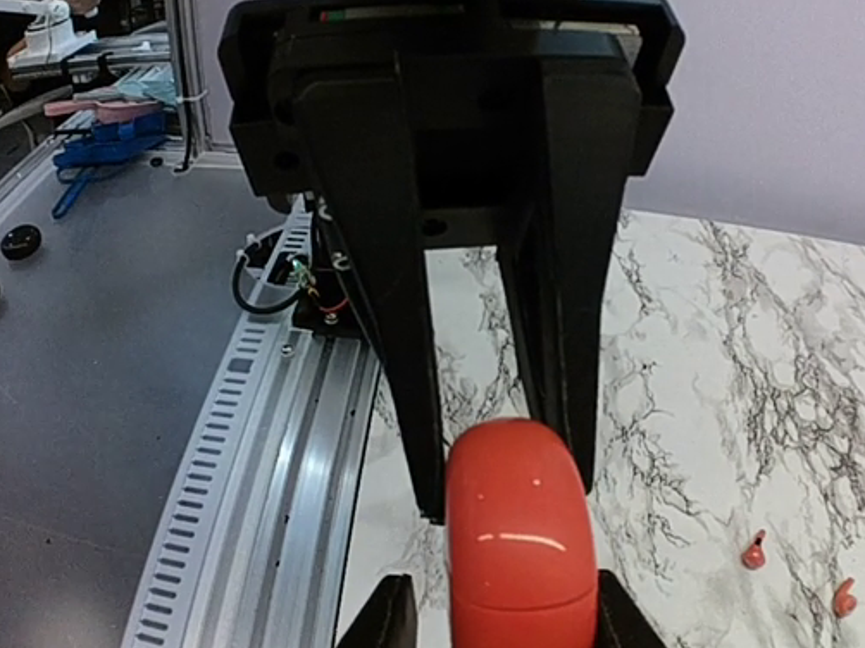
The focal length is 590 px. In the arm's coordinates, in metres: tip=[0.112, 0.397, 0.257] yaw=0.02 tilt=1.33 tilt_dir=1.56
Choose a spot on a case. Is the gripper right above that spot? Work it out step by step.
Case: pixel (521, 579)
Where the gripper would land: (500, 600)
Offset right in the image ≈ -0.001 m
Offset up in the image ≈ -0.008 m (as if seen from straight overhead; perspective puts the point's pixel above the landing spot)
Image right, in the arm's axes = (cos(yaw), sin(yaw)) = (cos(0.02), sin(0.02)) = (1.000, 0.020)
Image up, in the arm's axes = (-sin(yaw), cos(yaw)) = (-0.020, 1.000)
Move = offset right × image right + offset up × image up = -0.001 × (1.000, 0.020) + (-0.008) × (-0.020, 1.000) = (-0.001, -0.008) m
Goal = tip + move = (0.112, 0.397) + (-0.001, -0.008) = (0.111, 0.389) m
Distance to move = √((-0.001)² + (-0.008)²) = 0.008 m
Lined up (within 0.02 m)? 0.008 < 0.02, so yes
